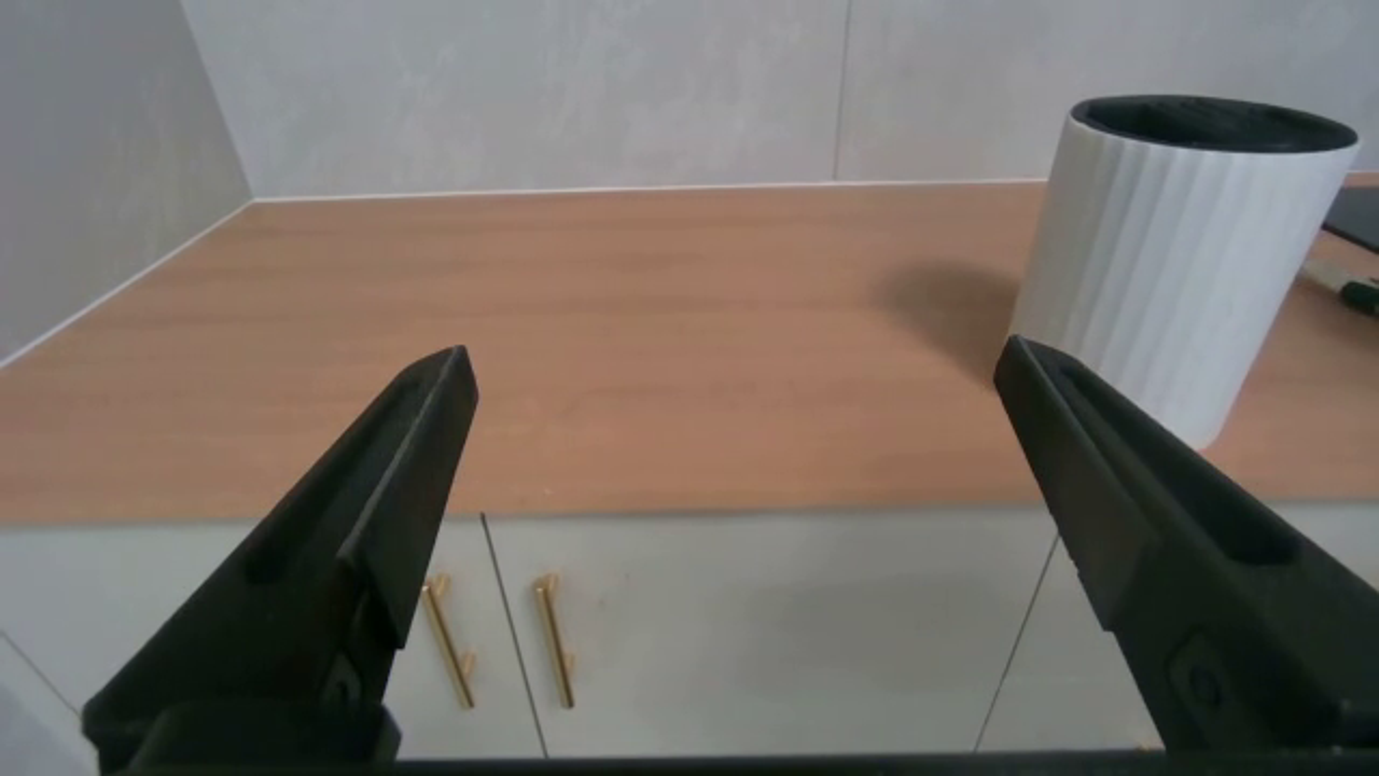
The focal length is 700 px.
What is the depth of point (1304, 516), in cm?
48.3
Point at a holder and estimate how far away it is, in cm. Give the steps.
Pixel: (1177, 246)
Edge pixels: (1051, 177), (1284, 293)
Apparent span = sqrt((1284 - 1051)**2 + (293 - 177)**2) = 260 px
Physical span ~ 14.9 cm
Depth = focal length * physical span / apparent span = 700 * 14.9 / 260 = 40.1 cm
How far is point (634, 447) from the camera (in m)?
0.475
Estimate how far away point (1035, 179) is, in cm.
95.8
